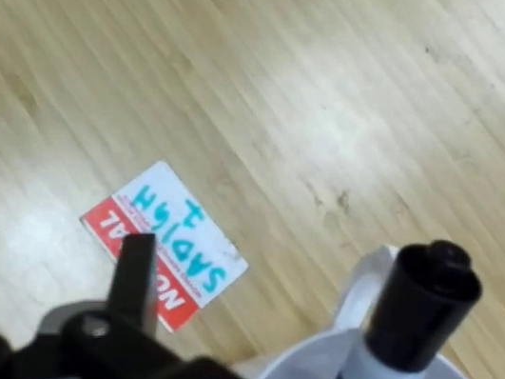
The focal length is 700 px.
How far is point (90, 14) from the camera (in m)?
0.26
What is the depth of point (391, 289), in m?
0.14
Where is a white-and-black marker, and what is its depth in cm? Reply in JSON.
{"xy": [433, 287], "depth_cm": 13.3}
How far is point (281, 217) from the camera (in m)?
0.26
